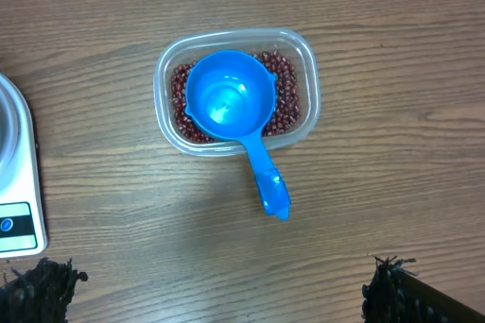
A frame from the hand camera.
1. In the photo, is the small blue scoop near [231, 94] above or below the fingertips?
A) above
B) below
A)
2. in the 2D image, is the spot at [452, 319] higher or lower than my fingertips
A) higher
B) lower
B)
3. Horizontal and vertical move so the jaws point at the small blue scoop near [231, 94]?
0.7cm right, then 0.4cm up
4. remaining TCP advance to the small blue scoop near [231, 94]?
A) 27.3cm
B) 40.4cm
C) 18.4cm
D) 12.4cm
A)
